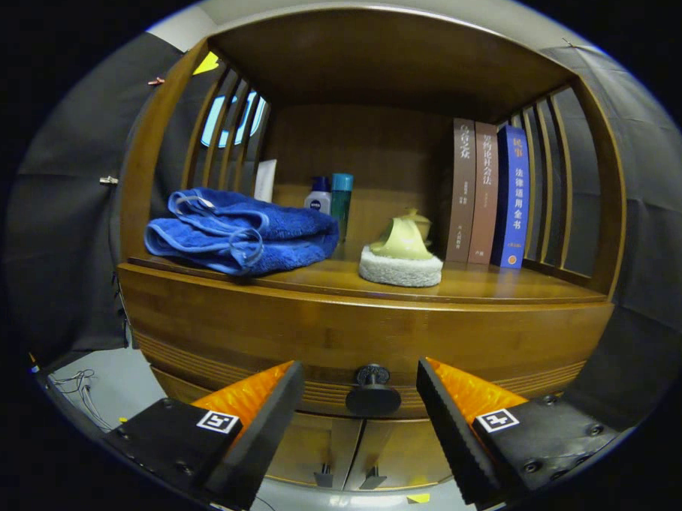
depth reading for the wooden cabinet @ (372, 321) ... 163 millimeters
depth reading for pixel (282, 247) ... 213 millimeters
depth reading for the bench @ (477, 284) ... 206 millimeters
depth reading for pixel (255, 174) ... 453 millimeters
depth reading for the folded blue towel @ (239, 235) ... 190 millimeters
